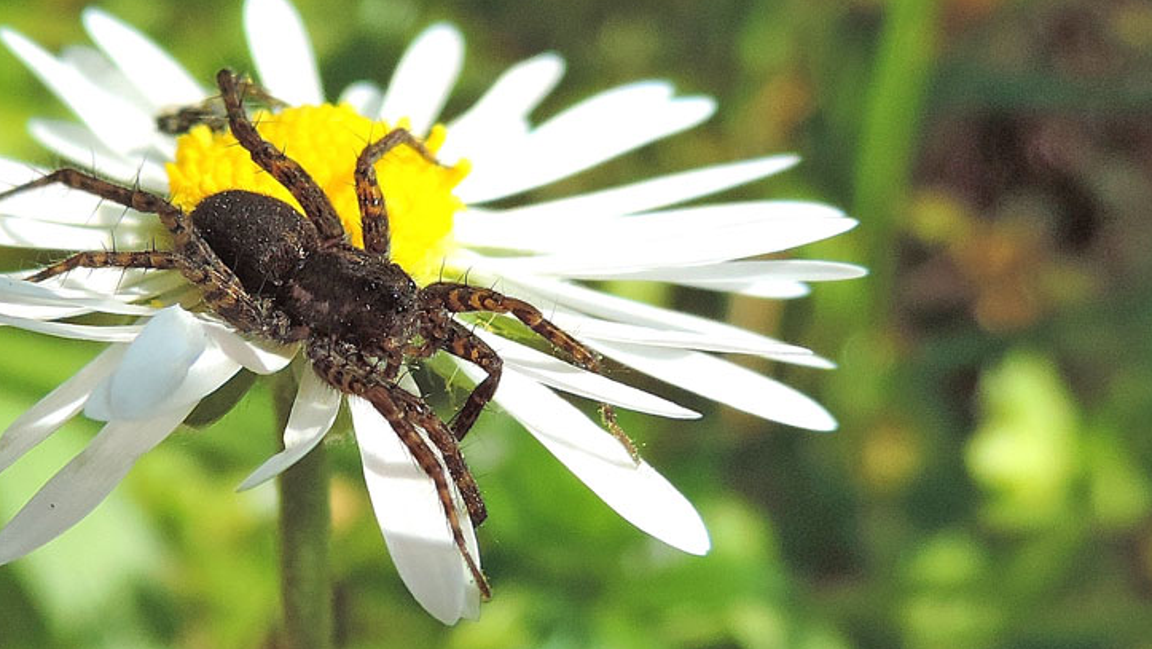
Input: Length of the straight line joining the white petal near (x=665, y=232) and the flower disc floret near (x=333, y=174)?
Output: 0.8 centimetres
Input: Find the depth of the flower disc floret near (x=333, y=174).
Output: 4.6 centimetres
Input: The white petal near (x=665, y=232) — depth?
Output: 4.5 centimetres
Input: In three-dimensional space, how far apart are the spot at pixel (x=596, y=525) and the spider near (x=327, y=291)?
Output: 1.5 centimetres
